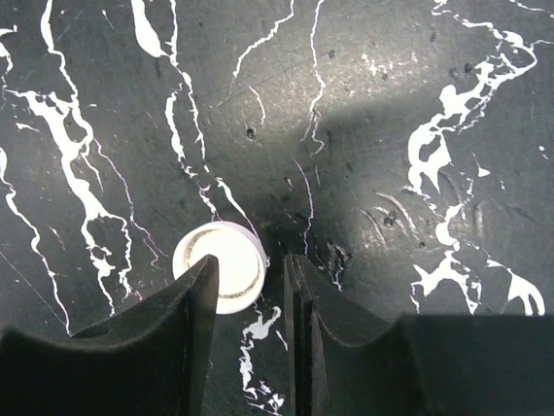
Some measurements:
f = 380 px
Input: Determine whether pixel (x=449, y=161) is positioned farther from the camera than pixel (x=10, y=203). (Y/N)
Output: N
Input: Need depth of pixel (x=423, y=270) from the camera. Use millimetres. Answer in a sentence.
Output: The depth is 162 mm.
Input: Determine the distance from pixel (x=150, y=151) to pixel (x=235, y=34). Use millimetres. Tell me briefly.
Output: Close to 61 mm.
Input: depth check: pixel (x=70, y=217) vs pixel (x=235, y=34), which is farther
Tell me briefly.
Output: Looks like pixel (x=70, y=217).
Input: From where this photo was taken, how far away is pixel (x=150, y=151), in millimetres? Answer in a sentence.
Output: It's roughly 167 mm from the lens.
